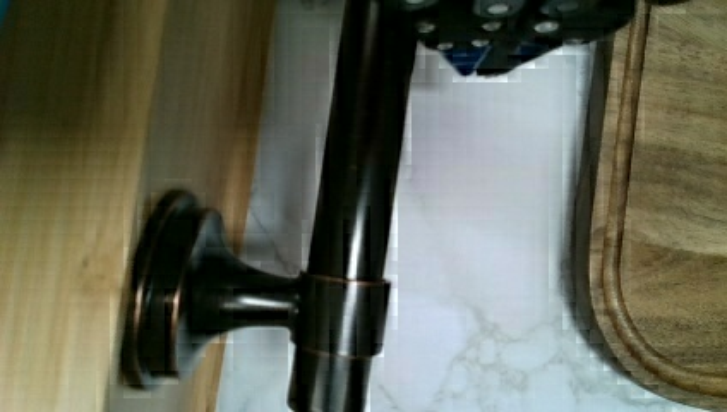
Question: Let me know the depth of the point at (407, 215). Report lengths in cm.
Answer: 23.4 cm

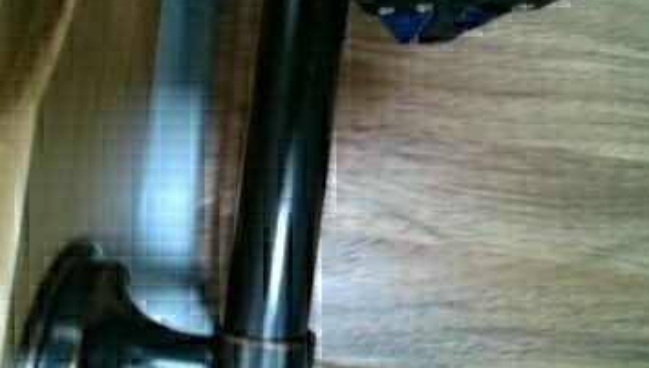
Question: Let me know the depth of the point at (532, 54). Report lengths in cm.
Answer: 21.3 cm

